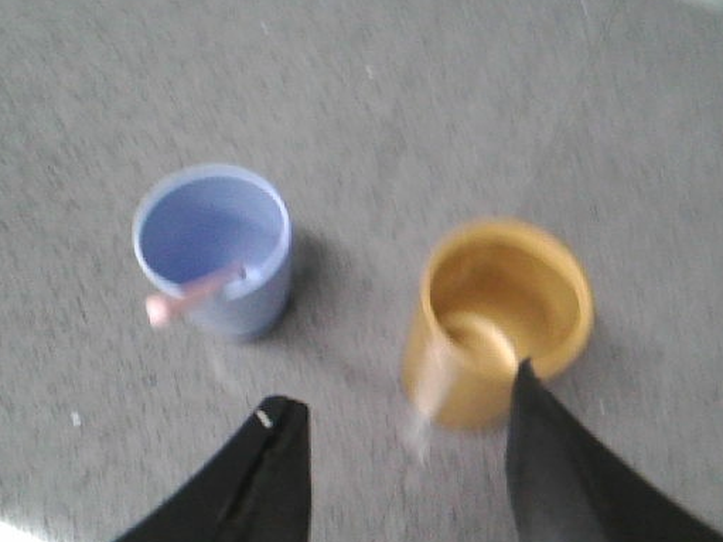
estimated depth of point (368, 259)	47.6 cm
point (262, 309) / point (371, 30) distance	28.1 cm
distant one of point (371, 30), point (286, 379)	Point (371, 30)
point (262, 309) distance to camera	39.5 cm
